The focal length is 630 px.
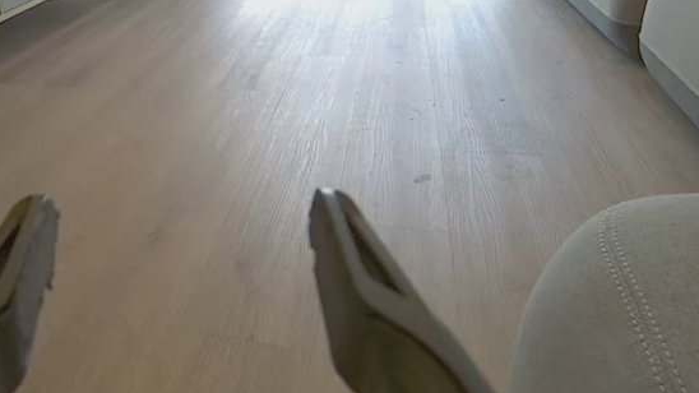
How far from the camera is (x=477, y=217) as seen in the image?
1136 mm

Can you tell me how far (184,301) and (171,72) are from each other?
38.24 inches

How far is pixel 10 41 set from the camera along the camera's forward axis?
76.97 inches

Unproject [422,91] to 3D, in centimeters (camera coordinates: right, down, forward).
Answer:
(17.0, -25.2, 159.3)

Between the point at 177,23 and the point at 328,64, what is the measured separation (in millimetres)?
691

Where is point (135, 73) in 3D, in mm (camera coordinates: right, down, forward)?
(-586, -338, 1687)

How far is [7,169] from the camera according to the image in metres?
1.21

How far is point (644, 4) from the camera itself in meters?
1.65

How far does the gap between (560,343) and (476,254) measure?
1.784 ft

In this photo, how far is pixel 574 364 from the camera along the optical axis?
0.48 m

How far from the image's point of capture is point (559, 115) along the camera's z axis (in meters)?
1.48

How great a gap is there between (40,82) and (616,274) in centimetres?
158.2

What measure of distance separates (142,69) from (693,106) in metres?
1.27

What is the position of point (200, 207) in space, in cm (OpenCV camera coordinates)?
(-26.0, 2.4, 112.0)

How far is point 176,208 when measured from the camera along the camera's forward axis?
1108 millimetres

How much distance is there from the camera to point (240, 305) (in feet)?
3.00

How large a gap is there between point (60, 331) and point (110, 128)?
66.3 cm

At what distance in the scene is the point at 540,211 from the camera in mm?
1160
